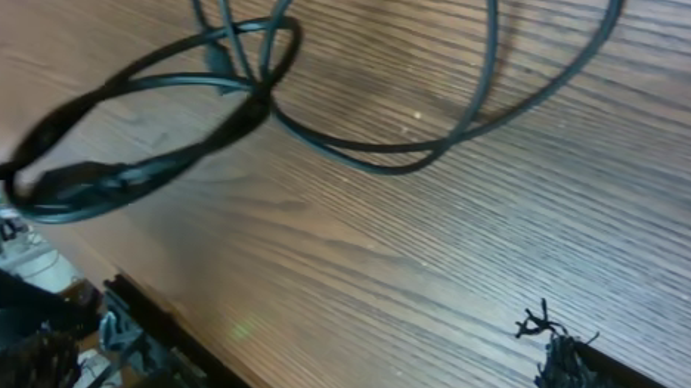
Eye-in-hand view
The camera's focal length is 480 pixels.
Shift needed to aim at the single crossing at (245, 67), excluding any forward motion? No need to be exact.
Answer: It needs 43 mm left and 14 mm up.
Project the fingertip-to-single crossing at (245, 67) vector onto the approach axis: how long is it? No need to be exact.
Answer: Around 225 mm to go.
